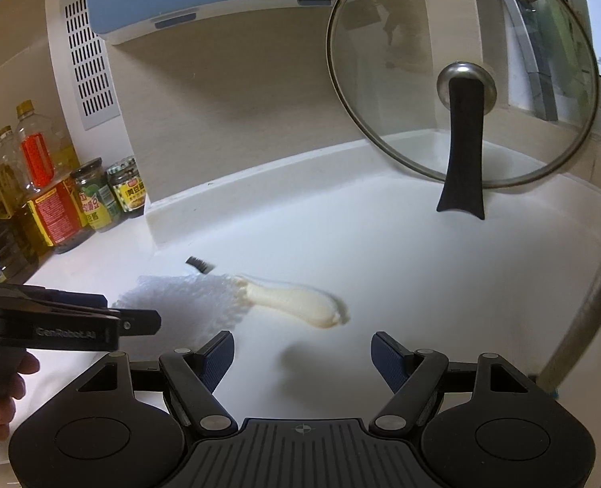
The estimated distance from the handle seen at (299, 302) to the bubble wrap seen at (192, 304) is 9.8cm.
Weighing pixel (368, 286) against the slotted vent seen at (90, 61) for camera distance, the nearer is pixel (368, 286).
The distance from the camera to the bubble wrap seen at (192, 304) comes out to 24.7cm.
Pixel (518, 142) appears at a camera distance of 32.6cm.
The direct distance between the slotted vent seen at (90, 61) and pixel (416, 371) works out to 62.6cm.
